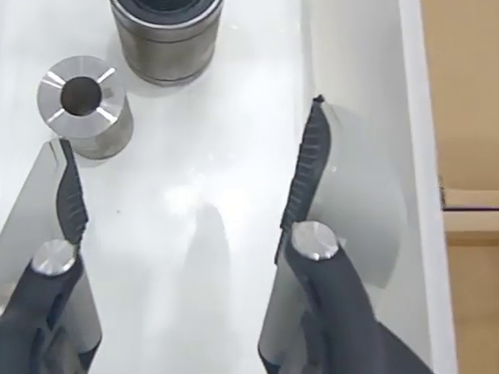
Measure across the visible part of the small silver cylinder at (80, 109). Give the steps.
True size: about 3.6 cm
Endpoints: (44, 121), (126, 96)
Size in pixels = sqrt((126 - 44)^2 + (121 - 96)^2) = 86 px
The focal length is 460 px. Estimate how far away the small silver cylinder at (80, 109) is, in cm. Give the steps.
Distance = focal length * true size / size in pixels = 460 * 3.6 / 86 = 19.3 cm
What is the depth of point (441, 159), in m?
0.25
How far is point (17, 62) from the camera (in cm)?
25.2
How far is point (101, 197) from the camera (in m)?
0.24
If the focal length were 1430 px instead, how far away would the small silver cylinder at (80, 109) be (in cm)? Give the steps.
Distance = focal length * true size / size in pixels = 1430 * 3.6 / 86 = 59.9 cm
